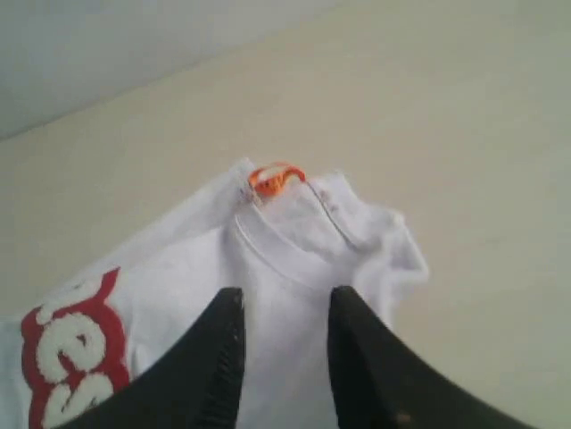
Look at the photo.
Q1. Which is farther from the spot the photo was taken from, the point at [383, 362] or the point at [500, 108]?
A1. point at [500, 108]

Q2. Next: the point at [338, 45] or the point at [484, 327], which is closer to the camera?
A2. point at [484, 327]

Q3. I'd like the distance from the camera to the point at [169, 204]. (in inches) Digits only.
A3. 15

Q4. What distance separates the point at [480, 179] from the camera? (in inches) Digits only.
A4. 13

Q5. what depth is the point at [54, 63] at
(in inches) Digits only.
A5. 18

Q6. Find the distance between the point at [169, 204] and the point at [500, 108]. (in inches) Digits only.
A6. 11

